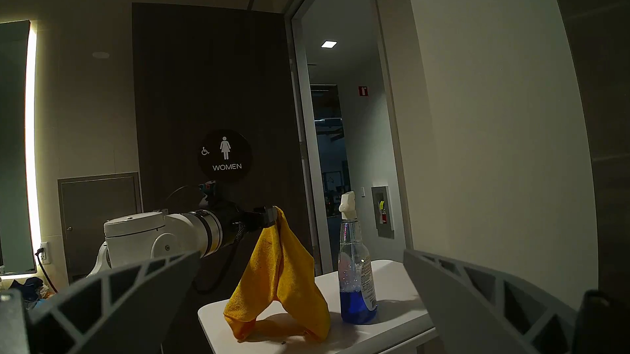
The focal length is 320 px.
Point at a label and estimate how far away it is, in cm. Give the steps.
Location: (365, 269)
Endpoints: (362, 262), (369, 310)
Size in the image = √((369 − 362)² + (310 − 262)²) = 49 px
Actual size ≈ 10.3 cm
Distance = focal length × actual size ÷ size in the image = 320 × 10.3 ÷ 49 = 67.3 cm
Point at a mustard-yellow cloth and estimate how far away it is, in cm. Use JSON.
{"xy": [280, 269], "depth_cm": 59.5}
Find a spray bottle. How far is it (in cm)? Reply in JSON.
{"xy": [359, 305], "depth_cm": 64.7}
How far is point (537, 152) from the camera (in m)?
0.422
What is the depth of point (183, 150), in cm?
166.4
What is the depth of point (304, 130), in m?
2.005
